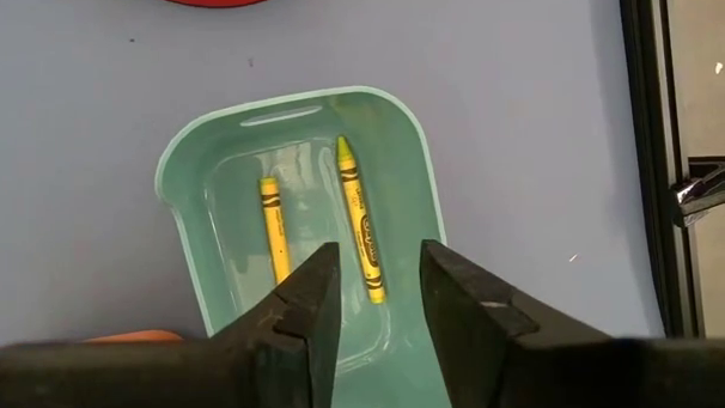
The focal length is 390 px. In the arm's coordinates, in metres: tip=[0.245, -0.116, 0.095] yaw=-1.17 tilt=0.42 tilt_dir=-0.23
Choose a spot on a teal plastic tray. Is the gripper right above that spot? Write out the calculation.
Teal plastic tray: at (268, 138)
Going straight down, the gripper lands at: (313, 232)
Gap right in the image ≈ -0.024 m
Gap up in the image ≈ 0.047 m
Image right, in the arm's axes = (cos(yaw), sin(yaw)) = (cos(-1.17), sin(-1.17)) = (0.390, -0.921)
Image up, in the arm's axes = (-sin(yaw), cos(yaw)) = (0.921, 0.390)
Move = gap right × image right + gap up × image up = -0.024 × (0.390, -0.921) + 0.047 × (0.921, 0.390) = (0.034, 0.040) m
Goal = tip + move = (0.245, -0.116) + (0.034, 0.040) = (0.279, -0.076) m
Length of the move = √(0.034² + 0.040²) = 0.052 m
Lined up (within 0.02 m)? 0.052 ≥ 0.02, so no
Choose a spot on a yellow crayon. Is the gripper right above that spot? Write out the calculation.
Yellow crayon: at (346, 162)
Going straight down, the gripper lands at: (313, 232)
Gap right in the image ≈ 0.015 m
Gap up in the image ≈ 0.036 m
Image right, in the arm's axes = (cos(yaw), sin(yaw)) = (cos(-1.17), sin(-1.17)) = (0.390, -0.921)
Image up, in the arm's axes = (-sin(yaw), cos(yaw)) = (0.921, 0.390)
Move = gap right × image right + gap up × image up = 0.015 × (0.390, -0.921) + 0.036 × (0.921, 0.390) = (0.039, 0.000) m
Goal = tip + move = (0.245, -0.116) + (0.039, 0.000) = (0.284, -0.116) m
Length of the move = √(0.039² + 0.000²) = 0.039 m
Lined up (within 0.02 m)? 0.039 ≥ 0.02, so no
